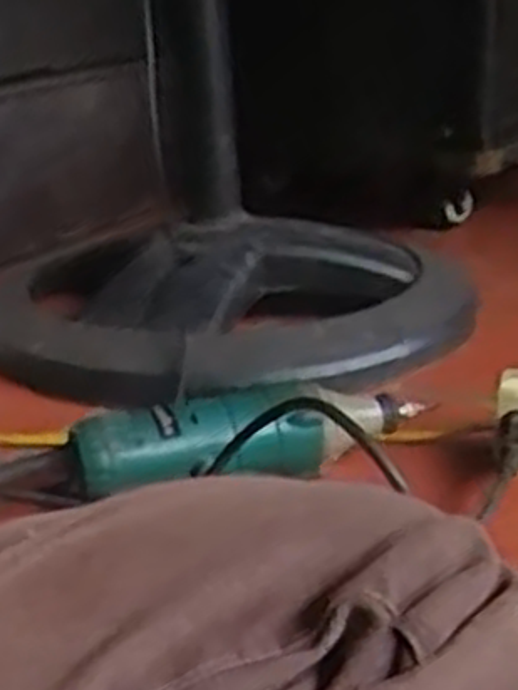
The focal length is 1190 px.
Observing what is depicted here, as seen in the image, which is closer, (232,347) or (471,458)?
(471,458)

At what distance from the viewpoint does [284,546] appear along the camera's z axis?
32.4cm

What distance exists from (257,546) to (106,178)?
2.993 feet

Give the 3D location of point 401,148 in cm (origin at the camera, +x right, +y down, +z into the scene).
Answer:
(14.0, -19.3, 125.5)

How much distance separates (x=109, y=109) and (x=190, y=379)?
0.473 meters

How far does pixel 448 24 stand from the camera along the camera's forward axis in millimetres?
1178

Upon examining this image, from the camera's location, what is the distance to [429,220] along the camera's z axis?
4.145 feet

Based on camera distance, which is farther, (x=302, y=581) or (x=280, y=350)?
(x=280, y=350)

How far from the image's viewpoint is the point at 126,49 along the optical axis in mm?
1202

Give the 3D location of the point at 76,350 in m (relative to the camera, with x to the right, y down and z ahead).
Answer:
(-0.137, 0.004, 0.893)

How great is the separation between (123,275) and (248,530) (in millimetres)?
617

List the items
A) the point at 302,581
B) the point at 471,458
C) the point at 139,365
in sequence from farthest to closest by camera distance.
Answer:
the point at 139,365, the point at 471,458, the point at 302,581

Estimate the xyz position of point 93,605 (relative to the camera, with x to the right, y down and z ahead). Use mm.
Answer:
(-42, 67, 299)

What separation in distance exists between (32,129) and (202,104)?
0.284 m

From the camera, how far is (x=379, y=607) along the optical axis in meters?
0.288

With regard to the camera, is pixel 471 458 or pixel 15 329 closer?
pixel 471 458

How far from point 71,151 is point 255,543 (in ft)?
3.030

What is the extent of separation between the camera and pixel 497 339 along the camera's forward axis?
1052mm

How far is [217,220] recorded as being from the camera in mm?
977

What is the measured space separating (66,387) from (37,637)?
59.9 cm

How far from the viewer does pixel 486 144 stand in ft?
3.906

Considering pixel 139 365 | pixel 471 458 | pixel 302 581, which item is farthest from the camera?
pixel 139 365

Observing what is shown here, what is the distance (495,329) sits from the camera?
106.1 cm
